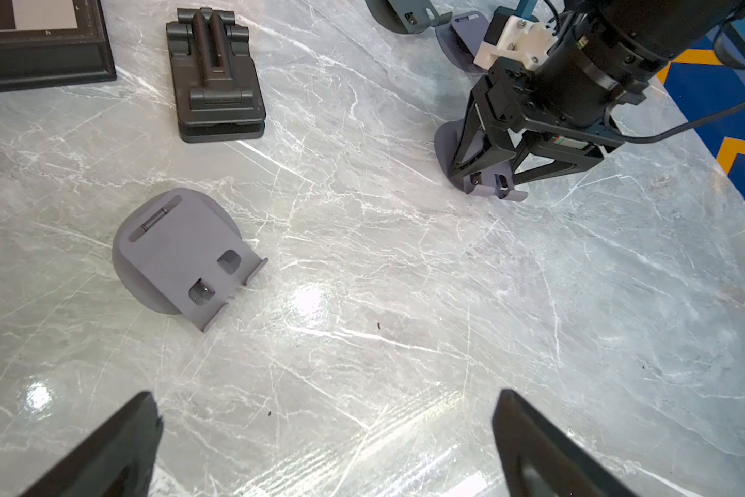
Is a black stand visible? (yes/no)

Yes.

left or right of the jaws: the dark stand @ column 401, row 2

Right.

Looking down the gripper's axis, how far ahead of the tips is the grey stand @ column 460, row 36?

382mm.

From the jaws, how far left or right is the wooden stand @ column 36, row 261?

I can't see the wooden stand here.

